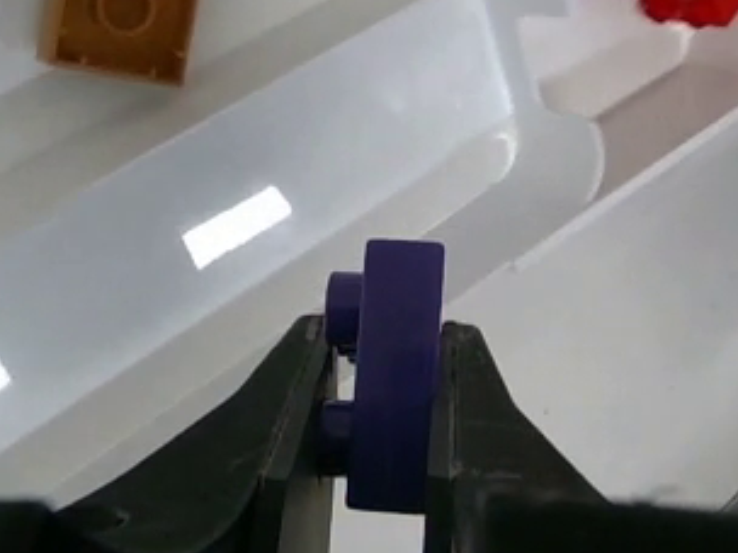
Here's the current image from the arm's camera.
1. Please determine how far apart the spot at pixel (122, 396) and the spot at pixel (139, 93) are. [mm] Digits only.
80
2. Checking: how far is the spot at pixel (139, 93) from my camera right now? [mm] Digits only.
230
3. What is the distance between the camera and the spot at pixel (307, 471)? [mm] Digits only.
104
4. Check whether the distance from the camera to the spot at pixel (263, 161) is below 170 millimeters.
No.
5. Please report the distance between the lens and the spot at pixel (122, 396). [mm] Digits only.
255
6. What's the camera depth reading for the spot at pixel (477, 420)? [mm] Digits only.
101
